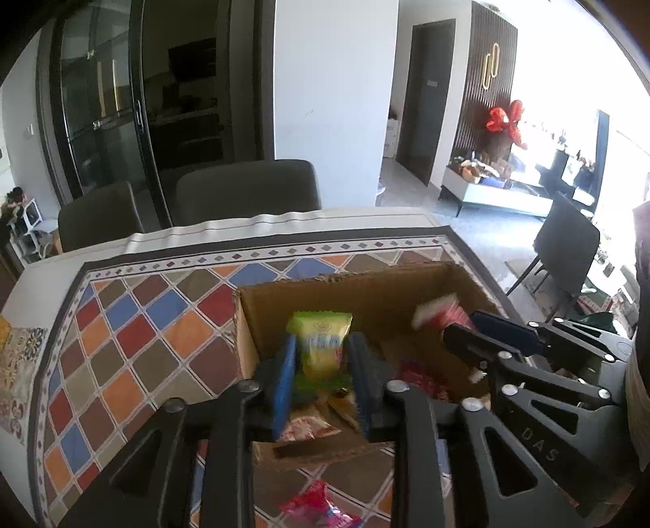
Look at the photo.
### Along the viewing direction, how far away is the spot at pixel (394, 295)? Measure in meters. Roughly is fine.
approximately 0.25 meters

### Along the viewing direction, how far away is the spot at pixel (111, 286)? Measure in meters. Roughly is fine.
approximately 0.39 meters

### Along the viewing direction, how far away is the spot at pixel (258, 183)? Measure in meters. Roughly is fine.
approximately 0.57 meters

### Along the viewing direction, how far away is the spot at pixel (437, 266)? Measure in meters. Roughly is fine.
approximately 0.24 meters

